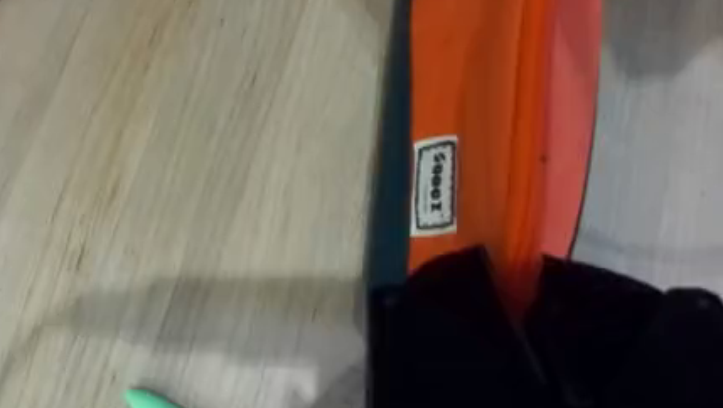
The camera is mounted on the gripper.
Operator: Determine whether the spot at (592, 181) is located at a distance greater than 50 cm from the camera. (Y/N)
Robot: N
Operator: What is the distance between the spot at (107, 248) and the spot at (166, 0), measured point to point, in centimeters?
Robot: approximately 11.5 cm
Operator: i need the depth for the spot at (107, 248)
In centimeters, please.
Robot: approximately 25.2 cm
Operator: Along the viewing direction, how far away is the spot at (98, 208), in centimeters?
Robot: approximately 25.5 cm
